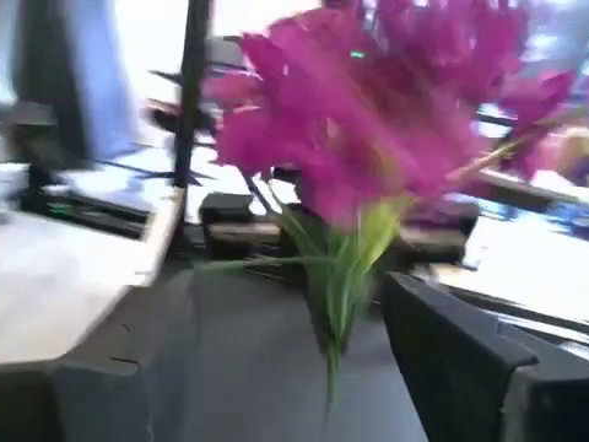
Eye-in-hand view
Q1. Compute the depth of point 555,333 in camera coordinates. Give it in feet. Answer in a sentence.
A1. Point 555,333 sits 2.1 ft from the camera.

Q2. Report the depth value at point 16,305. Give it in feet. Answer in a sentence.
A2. The distance from the camera to point 16,305 is 5.1 ft.

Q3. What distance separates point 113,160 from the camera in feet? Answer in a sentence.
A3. Point 113,160 lies at roughly 9.8 ft from the camera.

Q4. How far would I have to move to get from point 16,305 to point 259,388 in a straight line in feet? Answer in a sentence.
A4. The real-world distance between point 16,305 and point 259,388 is approximately 5.2 ft.

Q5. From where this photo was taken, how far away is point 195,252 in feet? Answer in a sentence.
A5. The distance from the camera to point 195,252 is 2.1 ft.

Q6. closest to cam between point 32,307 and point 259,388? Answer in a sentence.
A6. Of point 32,307 and point 259,388, the shallower in depth is point 259,388.

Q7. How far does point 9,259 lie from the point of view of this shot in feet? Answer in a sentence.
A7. Seen from the camera, point 9,259 lies at a depth of 5.9 ft.

